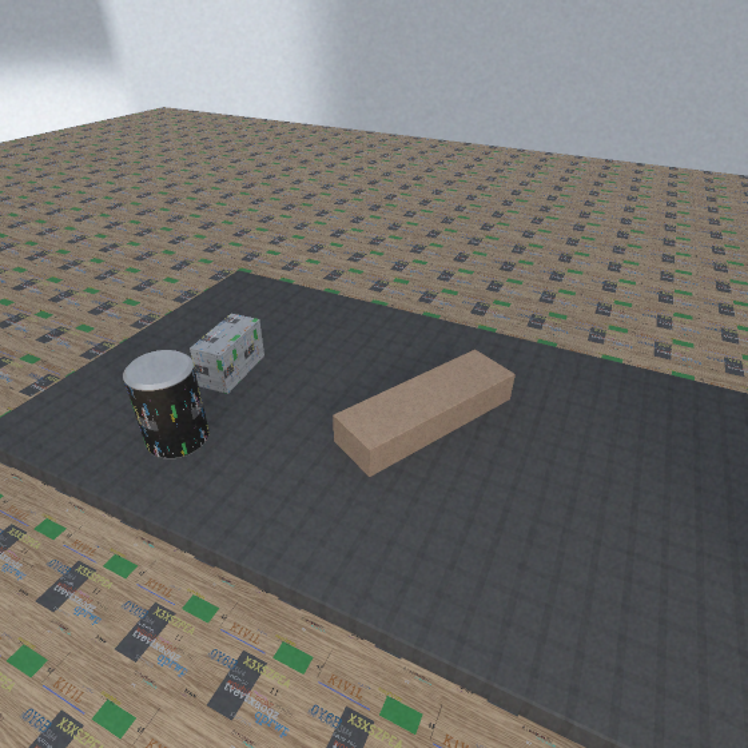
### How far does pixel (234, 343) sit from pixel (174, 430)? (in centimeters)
15.9 cm

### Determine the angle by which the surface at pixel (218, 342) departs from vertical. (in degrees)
90°

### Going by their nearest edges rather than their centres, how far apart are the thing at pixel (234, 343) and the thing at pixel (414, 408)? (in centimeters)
17.6 cm

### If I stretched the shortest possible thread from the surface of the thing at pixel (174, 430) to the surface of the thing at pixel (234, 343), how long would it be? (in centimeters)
6.1 cm

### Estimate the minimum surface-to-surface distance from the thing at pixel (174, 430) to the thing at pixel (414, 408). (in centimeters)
15.4 cm

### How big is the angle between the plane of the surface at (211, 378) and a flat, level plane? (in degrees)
90°

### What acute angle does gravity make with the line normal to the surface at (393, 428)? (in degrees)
1°

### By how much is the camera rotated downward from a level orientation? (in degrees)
36°

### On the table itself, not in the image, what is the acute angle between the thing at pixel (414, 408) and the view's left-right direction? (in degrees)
37°

